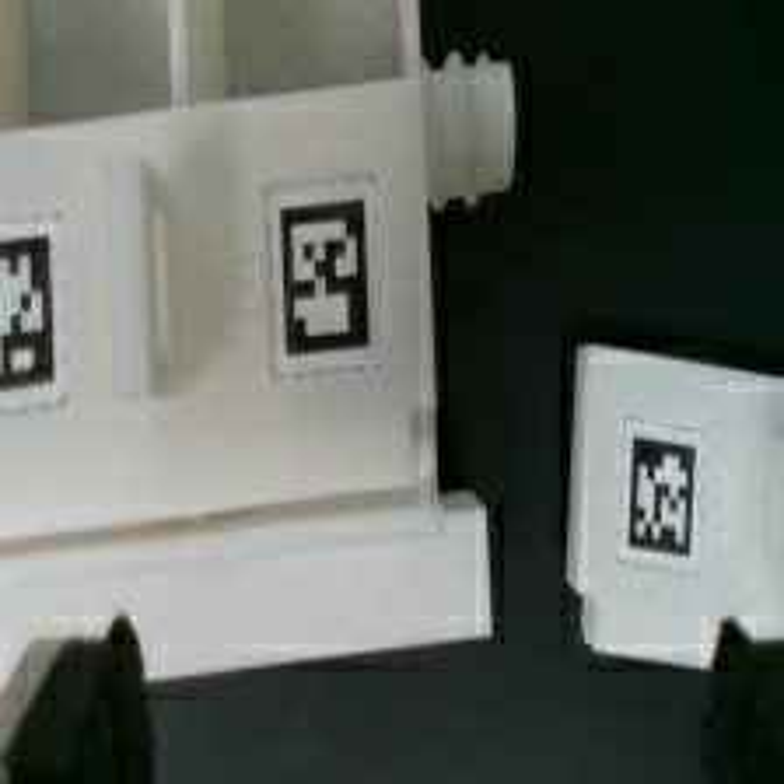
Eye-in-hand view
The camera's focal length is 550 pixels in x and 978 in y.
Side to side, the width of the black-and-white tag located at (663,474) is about 24 millimeters.
